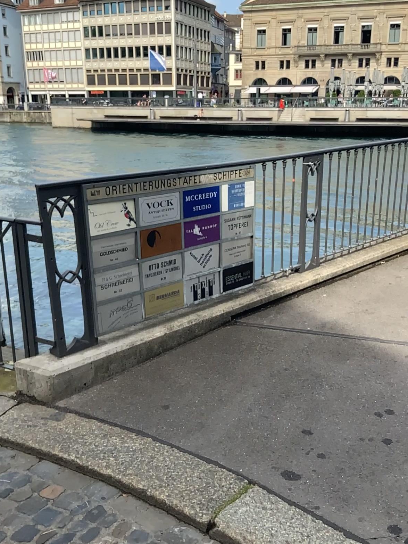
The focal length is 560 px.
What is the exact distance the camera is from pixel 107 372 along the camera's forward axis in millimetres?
3363

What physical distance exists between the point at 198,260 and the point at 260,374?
3.16ft

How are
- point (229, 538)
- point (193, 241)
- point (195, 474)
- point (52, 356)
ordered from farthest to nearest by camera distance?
point (193, 241) > point (52, 356) > point (195, 474) > point (229, 538)

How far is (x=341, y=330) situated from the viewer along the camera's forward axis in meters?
3.80

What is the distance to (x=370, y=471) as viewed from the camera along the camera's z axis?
2422mm

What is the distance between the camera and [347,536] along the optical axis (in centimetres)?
207

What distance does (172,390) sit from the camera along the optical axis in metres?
3.15

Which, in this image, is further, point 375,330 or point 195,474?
point 375,330

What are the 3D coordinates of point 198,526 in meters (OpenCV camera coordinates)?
(-0.02, 1.02, 2.22)

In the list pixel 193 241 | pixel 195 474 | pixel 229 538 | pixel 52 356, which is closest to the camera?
pixel 229 538

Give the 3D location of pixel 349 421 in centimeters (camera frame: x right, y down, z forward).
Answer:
(73, 76, 279)

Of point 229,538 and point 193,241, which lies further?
point 193,241

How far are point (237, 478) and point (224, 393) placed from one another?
2.35 ft

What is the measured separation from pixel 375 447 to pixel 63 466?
147 cm

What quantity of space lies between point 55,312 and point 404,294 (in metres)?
2.74

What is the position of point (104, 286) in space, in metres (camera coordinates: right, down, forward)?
(-0.60, 0.09, 3.37)

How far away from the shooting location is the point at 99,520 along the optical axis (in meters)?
2.28

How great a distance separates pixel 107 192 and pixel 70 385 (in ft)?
3.73

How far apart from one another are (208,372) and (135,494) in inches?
40.5

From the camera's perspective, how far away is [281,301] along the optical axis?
4.36 meters

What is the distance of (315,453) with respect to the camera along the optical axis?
101 inches

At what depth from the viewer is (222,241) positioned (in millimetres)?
3961
